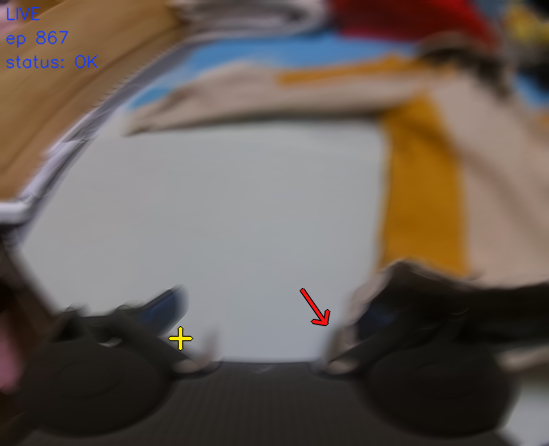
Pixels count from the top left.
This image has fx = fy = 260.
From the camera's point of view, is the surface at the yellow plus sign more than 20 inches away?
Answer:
No.
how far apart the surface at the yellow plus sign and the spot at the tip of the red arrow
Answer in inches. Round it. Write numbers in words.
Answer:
Five inches.
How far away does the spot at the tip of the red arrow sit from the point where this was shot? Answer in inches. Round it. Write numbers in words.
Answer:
Eight inches.
